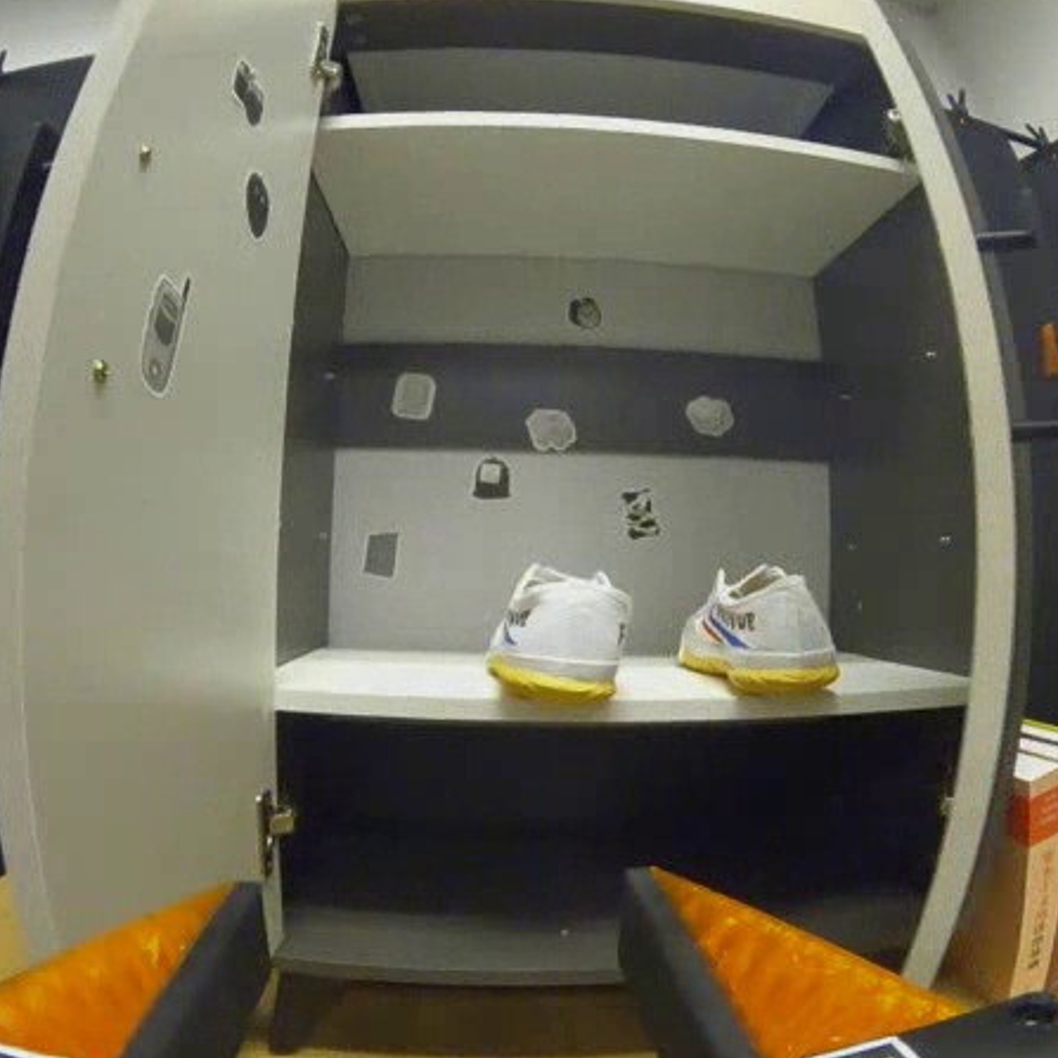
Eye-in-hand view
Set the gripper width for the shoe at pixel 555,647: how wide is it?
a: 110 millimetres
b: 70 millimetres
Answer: b
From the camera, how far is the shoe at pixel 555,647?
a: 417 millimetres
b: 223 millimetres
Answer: a
